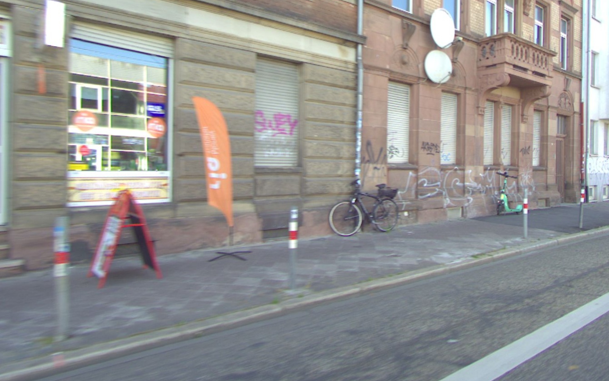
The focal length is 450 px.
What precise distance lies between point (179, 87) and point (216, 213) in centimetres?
206

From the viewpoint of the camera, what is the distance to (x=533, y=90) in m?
14.0

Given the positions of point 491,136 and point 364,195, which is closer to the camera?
point 364,195

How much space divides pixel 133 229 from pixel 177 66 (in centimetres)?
249

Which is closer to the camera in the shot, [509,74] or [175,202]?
[175,202]

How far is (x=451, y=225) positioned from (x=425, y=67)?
3.79 meters

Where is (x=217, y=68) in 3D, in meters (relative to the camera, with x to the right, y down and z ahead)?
(-1.45, -1.95, 7.48)

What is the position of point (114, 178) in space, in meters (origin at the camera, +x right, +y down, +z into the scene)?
(-2.86, -0.18, 6.90)

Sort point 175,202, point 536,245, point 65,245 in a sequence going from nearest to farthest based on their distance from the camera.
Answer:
point 65,245 → point 175,202 → point 536,245

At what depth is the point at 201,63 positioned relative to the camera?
288 inches

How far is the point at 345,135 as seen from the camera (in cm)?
934

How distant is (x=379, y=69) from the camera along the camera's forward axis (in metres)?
9.91

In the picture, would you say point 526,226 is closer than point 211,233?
No

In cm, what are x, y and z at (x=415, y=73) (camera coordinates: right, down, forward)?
(271, -273, 1079)

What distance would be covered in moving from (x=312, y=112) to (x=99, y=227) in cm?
433

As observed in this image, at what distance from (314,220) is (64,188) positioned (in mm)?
4370

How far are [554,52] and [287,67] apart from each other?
11.8 m

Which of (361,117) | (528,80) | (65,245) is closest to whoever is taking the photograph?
(65,245)

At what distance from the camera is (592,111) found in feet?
58.3

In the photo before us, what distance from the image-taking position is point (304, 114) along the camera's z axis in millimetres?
8731

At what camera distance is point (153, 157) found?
23.6ft

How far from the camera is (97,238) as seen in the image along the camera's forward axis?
20.0 feet

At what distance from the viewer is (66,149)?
21.5 feet
